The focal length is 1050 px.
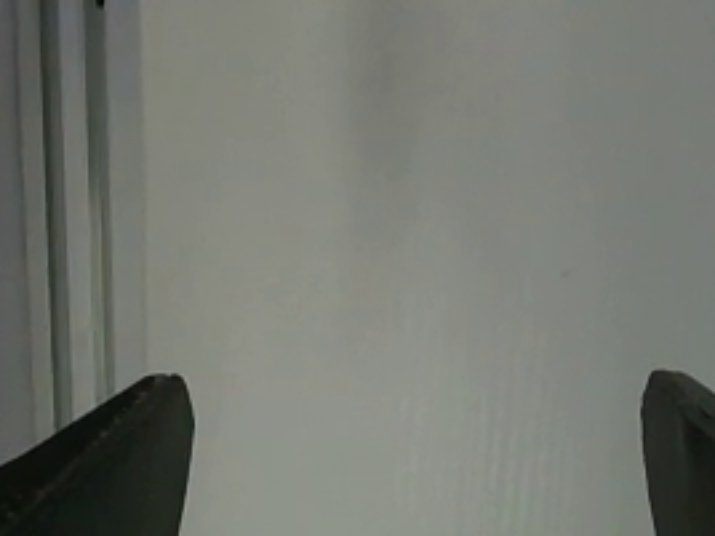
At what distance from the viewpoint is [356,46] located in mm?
300

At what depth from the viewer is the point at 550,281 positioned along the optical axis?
0.959 feet

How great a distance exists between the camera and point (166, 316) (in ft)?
1.110

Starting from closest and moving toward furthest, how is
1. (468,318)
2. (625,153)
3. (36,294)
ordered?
(625,153) < (468,318) < (36,294)

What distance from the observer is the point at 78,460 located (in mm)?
109

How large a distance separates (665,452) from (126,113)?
0.823 feet

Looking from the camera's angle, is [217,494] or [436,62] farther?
[217,494]

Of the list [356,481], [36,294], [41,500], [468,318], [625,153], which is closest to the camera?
[41,500]

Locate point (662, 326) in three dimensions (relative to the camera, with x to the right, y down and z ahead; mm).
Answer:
(84, 16, 283)

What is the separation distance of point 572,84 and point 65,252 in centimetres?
19.1

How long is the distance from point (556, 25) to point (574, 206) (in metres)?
0.050

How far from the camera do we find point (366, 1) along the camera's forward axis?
0.297 meters

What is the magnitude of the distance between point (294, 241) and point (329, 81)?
4.9 cm

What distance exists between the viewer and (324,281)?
1.040 ft

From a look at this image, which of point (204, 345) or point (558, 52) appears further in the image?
point (204, 345)

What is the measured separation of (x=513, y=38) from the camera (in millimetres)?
284

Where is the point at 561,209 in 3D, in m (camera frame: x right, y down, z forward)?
(0.057, -0.016, 0.288)

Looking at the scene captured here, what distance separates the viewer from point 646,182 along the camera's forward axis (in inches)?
10.96

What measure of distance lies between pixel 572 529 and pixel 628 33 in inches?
5.61

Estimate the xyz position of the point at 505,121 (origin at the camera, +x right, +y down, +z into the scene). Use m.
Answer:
(0.041, -0.041, 0.289)

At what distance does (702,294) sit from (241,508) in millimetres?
162

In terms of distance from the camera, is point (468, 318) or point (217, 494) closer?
point (468, 318)

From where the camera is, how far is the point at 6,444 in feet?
1.303
